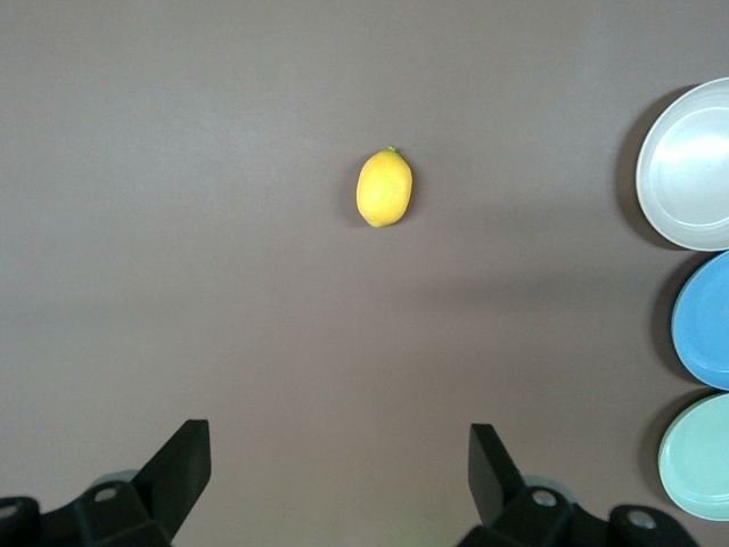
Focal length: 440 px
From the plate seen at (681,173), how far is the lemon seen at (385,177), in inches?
14.1 inches
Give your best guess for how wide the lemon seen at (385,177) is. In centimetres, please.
6.2 centimetres
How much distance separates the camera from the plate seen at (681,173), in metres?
0.526 metres
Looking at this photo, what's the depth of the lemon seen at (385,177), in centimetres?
49.2 centimetres
